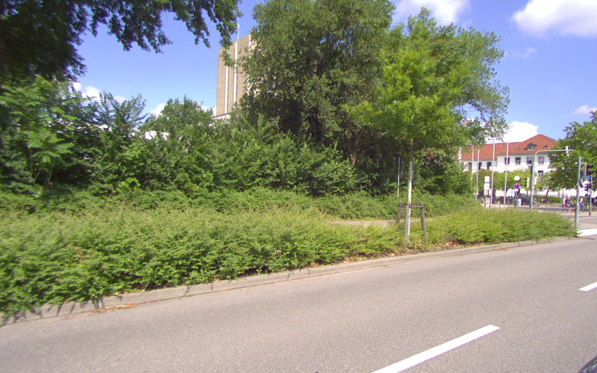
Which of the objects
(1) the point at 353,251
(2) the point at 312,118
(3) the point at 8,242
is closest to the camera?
(3) the point at 8,242

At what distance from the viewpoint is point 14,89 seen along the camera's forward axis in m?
8.98

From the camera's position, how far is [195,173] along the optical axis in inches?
507

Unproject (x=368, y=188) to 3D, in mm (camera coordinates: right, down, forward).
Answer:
(3645, 90, 19074)

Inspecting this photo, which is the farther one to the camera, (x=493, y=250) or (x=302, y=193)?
(x=302, y=193)

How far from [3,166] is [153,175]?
385 centimetres

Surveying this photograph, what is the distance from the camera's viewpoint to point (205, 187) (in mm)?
12453

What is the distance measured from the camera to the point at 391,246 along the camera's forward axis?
324 inches

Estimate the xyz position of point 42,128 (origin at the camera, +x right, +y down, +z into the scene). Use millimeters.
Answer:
(-6421, -1388, 9127)

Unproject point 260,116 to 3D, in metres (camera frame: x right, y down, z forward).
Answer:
(-1.67, -2.99, 16.32)

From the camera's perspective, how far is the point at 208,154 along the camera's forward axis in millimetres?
13343

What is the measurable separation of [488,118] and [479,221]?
25.0 metres

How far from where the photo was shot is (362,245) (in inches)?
316

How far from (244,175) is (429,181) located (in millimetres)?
11553

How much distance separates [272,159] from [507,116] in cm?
2341

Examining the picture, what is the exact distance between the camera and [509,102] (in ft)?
97.8

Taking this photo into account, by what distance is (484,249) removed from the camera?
399 inches

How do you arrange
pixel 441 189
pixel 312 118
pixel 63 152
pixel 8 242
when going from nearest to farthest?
pixel 8 242 → pixel 63 152 → pixel 312 118 → pixel 441 189

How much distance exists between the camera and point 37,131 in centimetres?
940

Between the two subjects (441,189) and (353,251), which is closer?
(353,251)

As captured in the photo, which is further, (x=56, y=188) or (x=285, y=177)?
(x=285, y=177)

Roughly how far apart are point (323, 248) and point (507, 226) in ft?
25.0

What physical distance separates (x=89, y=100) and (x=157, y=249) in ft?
30.1
